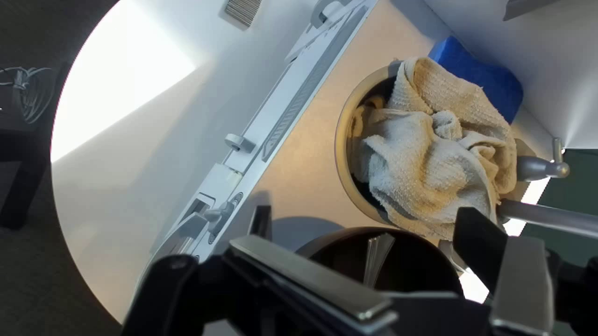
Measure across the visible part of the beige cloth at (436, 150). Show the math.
True span ≈ 15.1 cm
Edges: (395, 223), (474, 84)
Apparent span = sqrt((474 - 395)^2 + (223 - 84)^2) = 160 px
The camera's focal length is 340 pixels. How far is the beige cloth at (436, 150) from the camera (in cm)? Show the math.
Depth = focal length * true span / apparent span = 340 * 15.1 / 160 = 32.1 cm
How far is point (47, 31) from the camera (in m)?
1.191
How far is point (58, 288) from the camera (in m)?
1.308
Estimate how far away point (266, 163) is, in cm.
30.6
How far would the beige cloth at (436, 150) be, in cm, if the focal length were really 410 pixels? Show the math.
Depth = focal length * true span / apparent span = 410 * 15.1 / 160 = 38.7 cm
